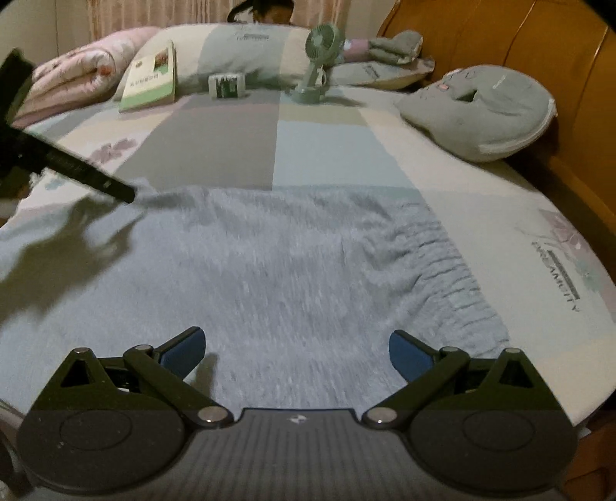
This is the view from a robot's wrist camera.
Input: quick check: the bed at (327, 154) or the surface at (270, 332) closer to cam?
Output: The surface at (270, 332).
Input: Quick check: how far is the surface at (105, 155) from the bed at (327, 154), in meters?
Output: My estimate is 0.392 meters.
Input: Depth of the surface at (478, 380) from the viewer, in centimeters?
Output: Somewhere near 7.6 centimeters.
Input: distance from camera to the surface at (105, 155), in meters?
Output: The depth is 0.402 meters.
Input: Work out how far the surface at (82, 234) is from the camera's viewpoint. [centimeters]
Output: 23.5 centimeters from the camera.
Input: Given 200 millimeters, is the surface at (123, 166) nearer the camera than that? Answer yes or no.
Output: No.
